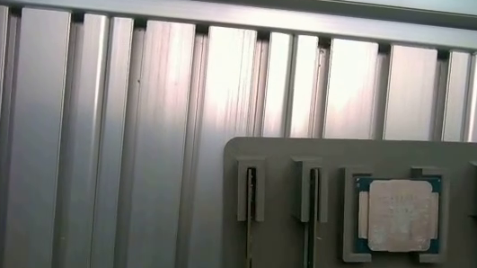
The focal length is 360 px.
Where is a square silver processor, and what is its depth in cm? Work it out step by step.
Location: (398, 209)
Endpoints: (359, 215), (437, 215)
Apparent size = 437 − 359 = 78 px
True size ≈ 4.8 cm
Distance = focal length × true size / apparent size = 360 × 4.8 / 78 = 22.2 cm
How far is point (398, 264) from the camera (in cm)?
22.3
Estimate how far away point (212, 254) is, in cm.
22.7
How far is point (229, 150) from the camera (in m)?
0.223
